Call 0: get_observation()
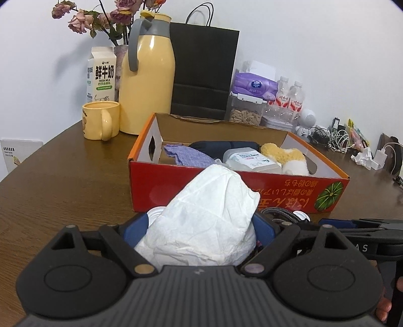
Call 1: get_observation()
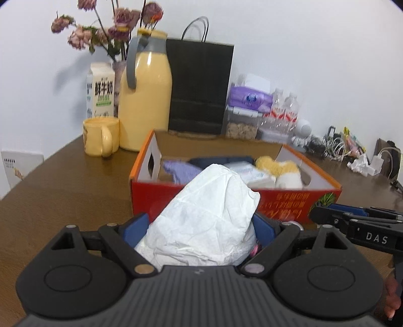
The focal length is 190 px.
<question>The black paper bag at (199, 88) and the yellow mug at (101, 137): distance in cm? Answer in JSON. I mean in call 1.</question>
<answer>{"result_cm": 32.7}</answer>
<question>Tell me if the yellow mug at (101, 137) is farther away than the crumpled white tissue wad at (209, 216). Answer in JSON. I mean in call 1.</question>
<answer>{"result": true}</answer>
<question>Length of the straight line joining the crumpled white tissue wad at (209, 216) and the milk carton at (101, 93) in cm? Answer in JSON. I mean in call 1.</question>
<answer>{"result_cm": 51.0}</answer>
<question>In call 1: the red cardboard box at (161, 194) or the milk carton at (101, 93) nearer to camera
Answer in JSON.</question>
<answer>{"result": "red cardboard box"}</answer>
